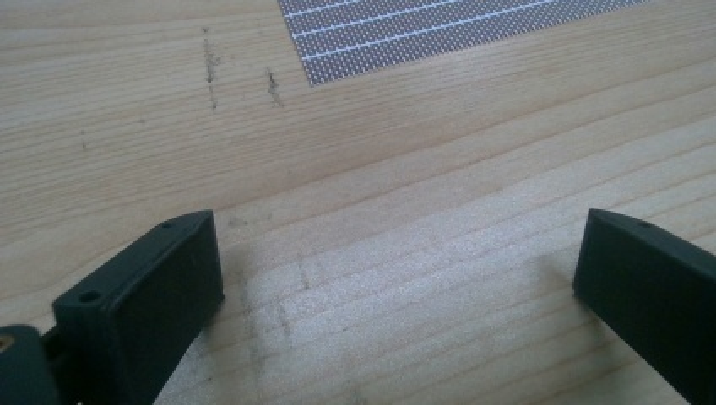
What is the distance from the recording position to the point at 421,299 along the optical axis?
100 mm

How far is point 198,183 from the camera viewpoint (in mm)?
116

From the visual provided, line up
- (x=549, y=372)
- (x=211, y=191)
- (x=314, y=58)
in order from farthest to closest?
1. (x=314, y=58)
2. (x=211, y=191)
3. (x=549, y=372)

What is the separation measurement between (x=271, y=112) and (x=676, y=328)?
0.120m

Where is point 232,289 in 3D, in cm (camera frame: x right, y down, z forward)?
(-3.5, 2.4, 10.2)

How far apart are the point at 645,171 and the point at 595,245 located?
0.179 ft

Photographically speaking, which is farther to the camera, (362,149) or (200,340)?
(362,149)

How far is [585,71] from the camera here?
13.3 centimetres

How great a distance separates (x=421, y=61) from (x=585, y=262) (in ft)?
0.292

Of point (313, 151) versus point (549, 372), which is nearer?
point (549, 372)

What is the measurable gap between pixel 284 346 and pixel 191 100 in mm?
91

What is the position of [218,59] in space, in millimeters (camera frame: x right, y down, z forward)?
(-53, -54, 137)

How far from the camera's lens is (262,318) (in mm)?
99

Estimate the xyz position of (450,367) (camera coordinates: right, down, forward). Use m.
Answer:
(0.023, 0.042, 0.093)

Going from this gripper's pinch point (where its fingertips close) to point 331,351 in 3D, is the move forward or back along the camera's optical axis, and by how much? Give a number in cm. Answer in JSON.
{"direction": "back", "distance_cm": 1.8}

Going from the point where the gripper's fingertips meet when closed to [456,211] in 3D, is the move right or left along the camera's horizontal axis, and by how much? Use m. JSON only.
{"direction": "right", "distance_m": 0.020}

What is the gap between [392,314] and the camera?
0.324 ft

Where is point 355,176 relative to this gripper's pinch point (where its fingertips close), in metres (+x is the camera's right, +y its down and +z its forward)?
(-0.011, -0.016, 0.003)

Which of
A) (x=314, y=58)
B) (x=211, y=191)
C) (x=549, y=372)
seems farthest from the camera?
(x=314, y=58)

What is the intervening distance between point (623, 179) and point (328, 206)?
3.66 inches

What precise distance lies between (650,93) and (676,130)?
1.6cm

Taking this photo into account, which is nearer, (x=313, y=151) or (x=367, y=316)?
(x=367, y=316)

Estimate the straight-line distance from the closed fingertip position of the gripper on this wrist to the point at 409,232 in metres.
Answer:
0.007

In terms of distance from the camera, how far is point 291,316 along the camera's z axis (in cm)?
9.9

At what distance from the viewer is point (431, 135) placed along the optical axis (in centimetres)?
12.2

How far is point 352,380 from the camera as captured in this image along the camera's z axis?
9.2 centimetres

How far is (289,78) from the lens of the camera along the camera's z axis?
13.3 centimetres
